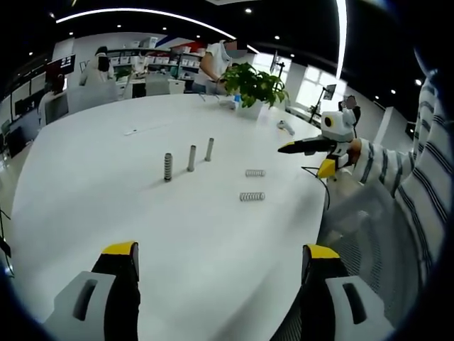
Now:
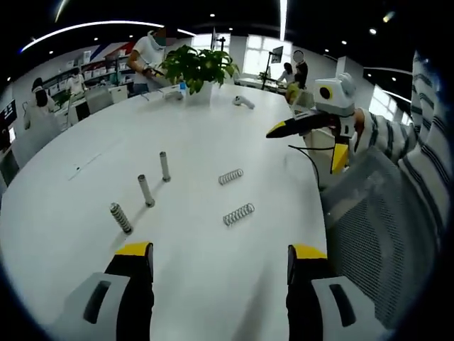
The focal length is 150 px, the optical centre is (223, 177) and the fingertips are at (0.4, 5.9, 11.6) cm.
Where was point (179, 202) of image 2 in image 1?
[212, 177]
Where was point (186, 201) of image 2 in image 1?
[217, 177]
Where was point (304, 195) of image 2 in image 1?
[307, 204]
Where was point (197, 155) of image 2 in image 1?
[235, 153]
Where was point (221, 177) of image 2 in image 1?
[248, 171]
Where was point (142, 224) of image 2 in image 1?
[180, 181]
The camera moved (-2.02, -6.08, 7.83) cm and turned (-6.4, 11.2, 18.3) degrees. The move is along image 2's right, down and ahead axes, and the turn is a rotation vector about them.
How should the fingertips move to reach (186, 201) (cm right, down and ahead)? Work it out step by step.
Match in image 1: (217, 177)
Lens distortion: small
Without the rotation = (217, 177) rotated by (6.4, -11.2, -18.3) degrees = (185, 167)
Shift in y = 167 - 201 = -34 px
Pixels from centre = 167 - 177 = -10 px
Depth = (focal length · move down - pixels from centre · move ahead) / shift = (150 · (-6.08) - (-10) · 7.83) / (-34) = (-912 - (-78.3)) / (-34) = -833.7 / (-34) = 24.5 cm
Right of the camera ≈ -6.2 cm
Down from the camera ≈ 4.1 cm
From the fingertips = (right, down, depth) - fingertips = (-6.2, 4.1, 24.5) - (0.4, 5.9, 11.6) = (-6.6, -1.8, 12.9) cm
Is that point where the fingertips would close? no
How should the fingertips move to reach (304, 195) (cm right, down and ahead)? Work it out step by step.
Match in image 1: (307, 204)
Lens distortion: too large to triangulate
Depth by eye ≈ 28.0 cm
Right of the camera ≈ 16.8 cm
Down from the camera ≈ 3.7 cm
From the fingertips = (right, down, depth) - fingertips = (16.8, 3.7, 28.0) - (0.4, 5.9, 11.6) = (16.4, -2.2, 16.4) cm
Is that point where the fingertips would close? no
